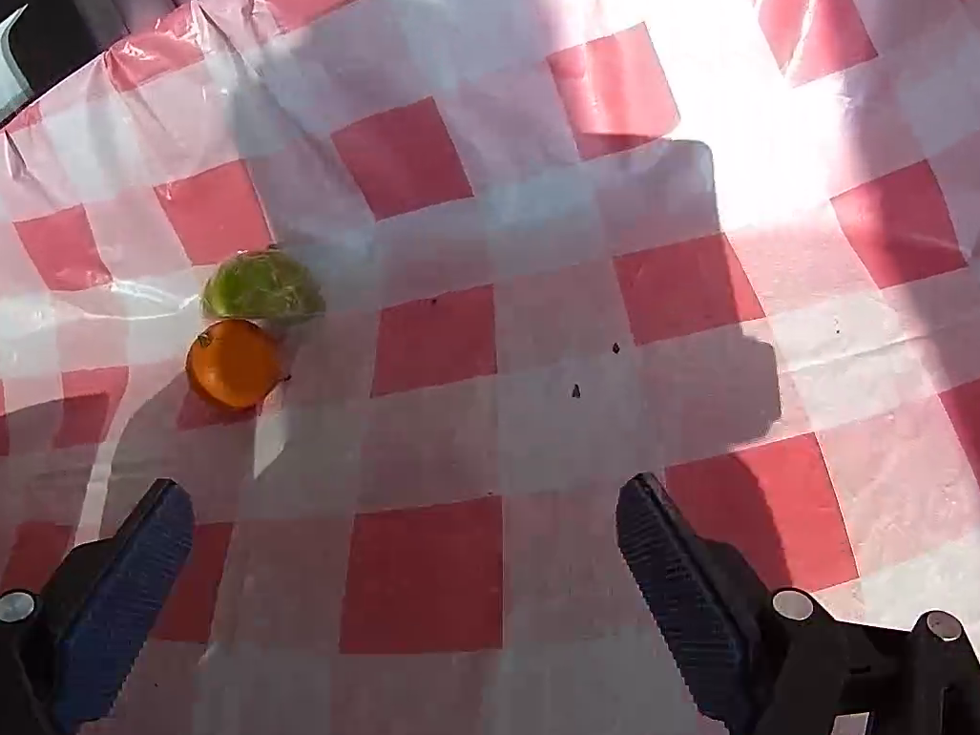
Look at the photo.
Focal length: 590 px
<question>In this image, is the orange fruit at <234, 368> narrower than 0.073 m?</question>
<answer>Yes</answer>
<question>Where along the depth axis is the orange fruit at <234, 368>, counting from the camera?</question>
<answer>About 25.9 cm</answer>
